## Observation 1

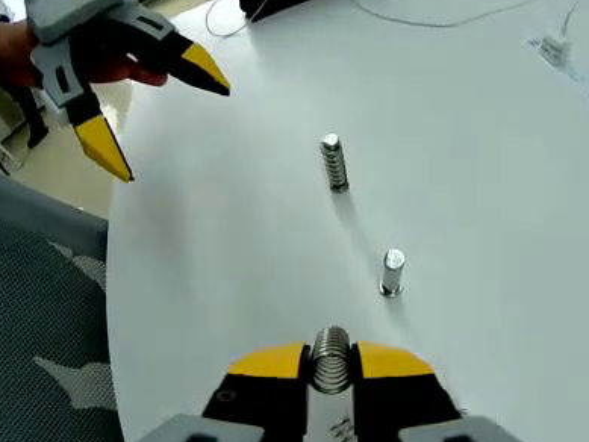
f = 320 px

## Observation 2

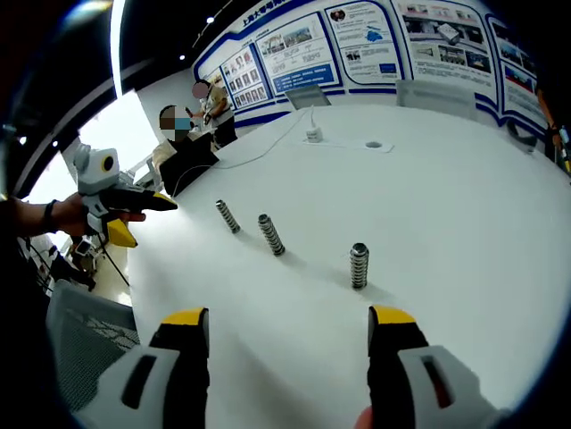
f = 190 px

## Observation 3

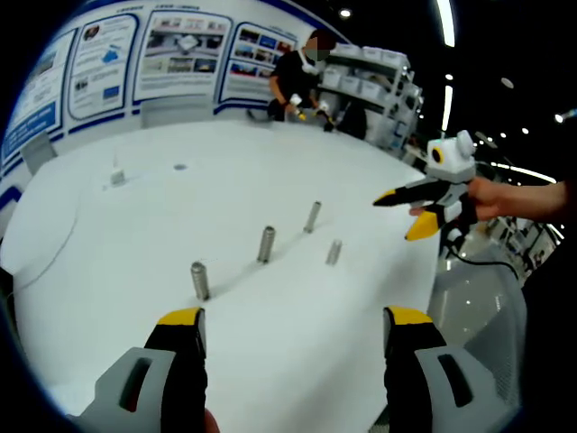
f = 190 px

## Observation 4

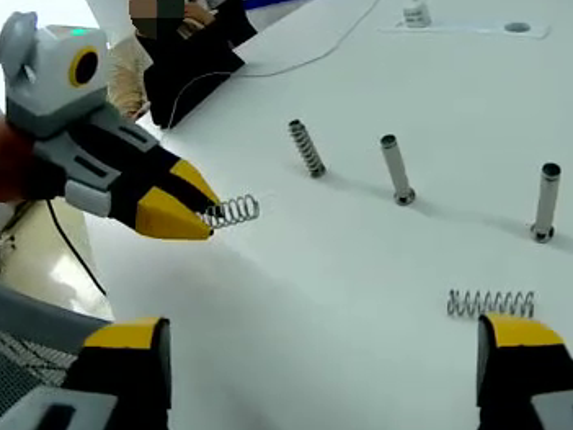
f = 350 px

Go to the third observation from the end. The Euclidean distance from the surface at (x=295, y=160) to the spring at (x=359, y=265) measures 0.349 m.
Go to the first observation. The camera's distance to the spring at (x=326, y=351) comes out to 0.114 m.
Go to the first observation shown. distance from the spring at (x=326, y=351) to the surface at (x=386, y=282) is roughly 0.090 m
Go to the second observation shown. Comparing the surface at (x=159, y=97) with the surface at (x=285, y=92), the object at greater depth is the surface at (x=159, y=97).
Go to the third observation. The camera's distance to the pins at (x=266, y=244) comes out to 0.236 m.
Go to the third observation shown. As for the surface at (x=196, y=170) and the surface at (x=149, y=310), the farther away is the surface at (x=196, y=170).
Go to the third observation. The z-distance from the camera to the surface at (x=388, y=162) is 1.125 m.
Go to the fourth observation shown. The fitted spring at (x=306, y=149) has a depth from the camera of 0.302 m.
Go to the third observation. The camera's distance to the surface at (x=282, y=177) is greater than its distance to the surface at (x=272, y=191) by 0.071 m.
